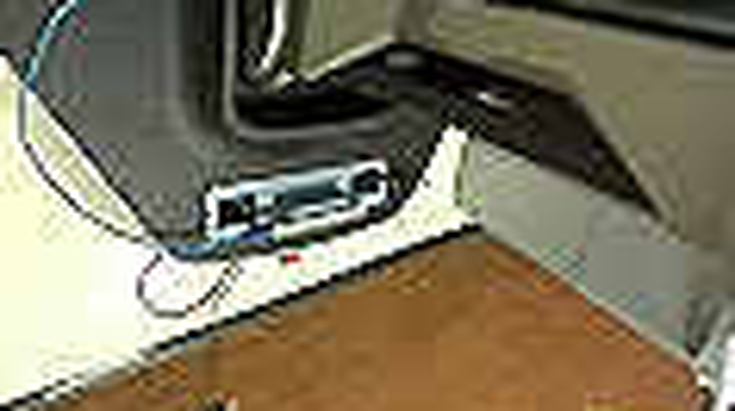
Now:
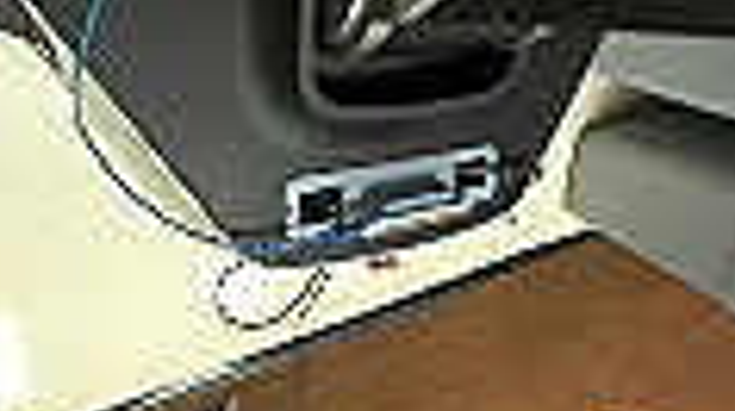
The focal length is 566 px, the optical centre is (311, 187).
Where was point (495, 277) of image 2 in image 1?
[391, 266]
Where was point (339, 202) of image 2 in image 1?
[253, 207]
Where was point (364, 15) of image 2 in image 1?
[276, 63]
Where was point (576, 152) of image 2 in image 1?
[463, 156]
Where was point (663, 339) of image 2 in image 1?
[535, 319]
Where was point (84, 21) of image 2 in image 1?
[32, 52]
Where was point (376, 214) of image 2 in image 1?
[283, 219]
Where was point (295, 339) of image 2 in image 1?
[207, 326]
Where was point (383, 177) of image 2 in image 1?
[291, 186]
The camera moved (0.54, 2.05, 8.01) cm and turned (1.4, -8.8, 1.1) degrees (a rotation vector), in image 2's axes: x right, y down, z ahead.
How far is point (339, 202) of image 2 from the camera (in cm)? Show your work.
Same point in image 1: (253, 207)
Lens distortion: small
Corrected for the turn = (253, 207) rotated by (-1.4, 8.8, -1.1) degrees = (341, 221)
Shift in y = 221 - 202 = 19 px
Pixels from centre = 221 - 187 = 34 px
Depth = (focal length * move down - pixels from centre * move ahead) / shift = (566 * 2.05 - 34 * 8.01) / 19 = (1160.3 - 272.34) / 19 = 887.96 / 19 = 46.7 cm
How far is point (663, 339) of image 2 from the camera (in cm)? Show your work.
Same point in image 1: (535, 319)
Lens distortion: small
Corrected for the turn = (535, 319) rotated by (-1.4, 8.8, -1.1) degrees = (648, 339)
Shift in x = 648 - 663 = -15 px
Pixels from centre = 648 - 311 = 337 px
Depth = (focal length * move right - pixels from centre * move ahead) / shift = (566 * 0.54 - 337 * 8.01) / (-15) = (305.64 - 2699.37) / (-15) = -2393.73 / (-15) = 159.6 cm
